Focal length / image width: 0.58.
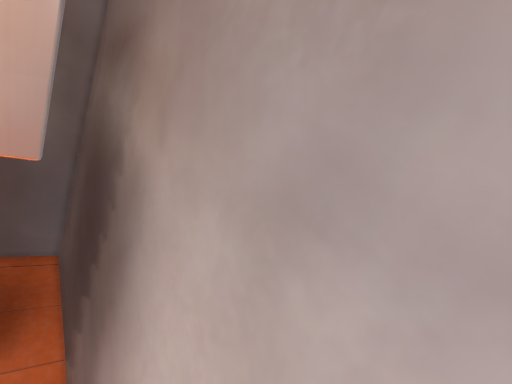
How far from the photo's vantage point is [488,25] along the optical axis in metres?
0.272

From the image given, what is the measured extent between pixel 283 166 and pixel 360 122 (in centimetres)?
13.7

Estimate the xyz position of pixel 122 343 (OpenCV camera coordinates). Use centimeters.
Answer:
(-43.0, 48.8, 97.2)

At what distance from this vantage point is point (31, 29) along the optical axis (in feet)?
0.353

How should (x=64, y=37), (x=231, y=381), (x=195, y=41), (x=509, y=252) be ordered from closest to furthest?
(x=509, y=252) → (x=231, y=381) → (x=195, y=41) → (x=64, y=37)

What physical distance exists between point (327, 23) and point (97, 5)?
1.802m

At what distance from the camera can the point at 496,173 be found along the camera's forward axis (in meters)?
0.257

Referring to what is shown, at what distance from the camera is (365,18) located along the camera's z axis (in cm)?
37.3

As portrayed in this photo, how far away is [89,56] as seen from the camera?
70.55 inches

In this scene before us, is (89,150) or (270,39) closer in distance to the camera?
(270,39)

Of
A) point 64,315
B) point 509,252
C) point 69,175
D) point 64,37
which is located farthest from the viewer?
point 69,175

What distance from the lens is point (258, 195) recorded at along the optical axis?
0.504 metres

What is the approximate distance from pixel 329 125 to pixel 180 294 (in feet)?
1.673

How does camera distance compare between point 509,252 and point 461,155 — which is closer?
point 509,252

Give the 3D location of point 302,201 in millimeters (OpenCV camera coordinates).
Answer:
(66, 13, 426)

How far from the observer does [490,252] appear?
10.06 inches

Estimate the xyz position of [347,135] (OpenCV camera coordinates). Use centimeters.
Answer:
(11.5, -7.1, 37.8)

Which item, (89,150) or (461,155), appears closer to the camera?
(461,155)

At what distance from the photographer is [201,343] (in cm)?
60.0

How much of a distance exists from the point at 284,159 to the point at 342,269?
184 mm

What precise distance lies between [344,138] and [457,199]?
0.482 ft

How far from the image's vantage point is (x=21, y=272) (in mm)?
2082

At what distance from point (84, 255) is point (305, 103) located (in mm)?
1551
